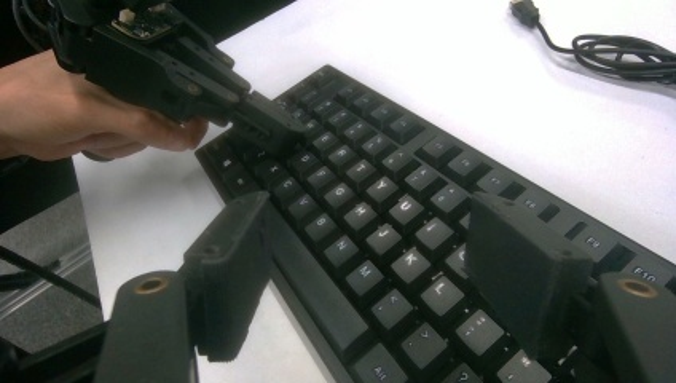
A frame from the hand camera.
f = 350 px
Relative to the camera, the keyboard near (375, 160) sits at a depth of 20.3 centimetres.
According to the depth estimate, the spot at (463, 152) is 18.7 centimetres from the camera.
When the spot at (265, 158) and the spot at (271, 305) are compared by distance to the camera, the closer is the spot at (271, 305).
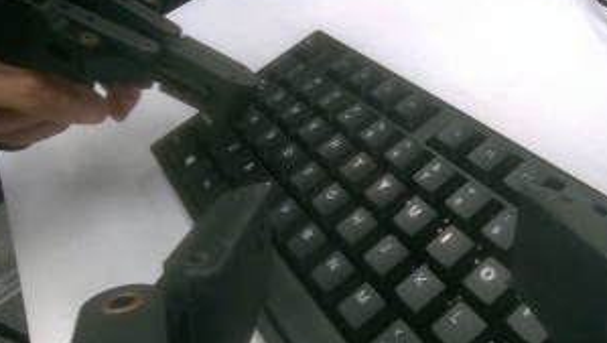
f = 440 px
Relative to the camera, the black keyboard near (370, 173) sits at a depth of 19.1 centimetres.
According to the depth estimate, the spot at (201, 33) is 37.6 centimetres from the camera.
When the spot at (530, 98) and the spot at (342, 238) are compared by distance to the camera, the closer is the spot at (342, 238).
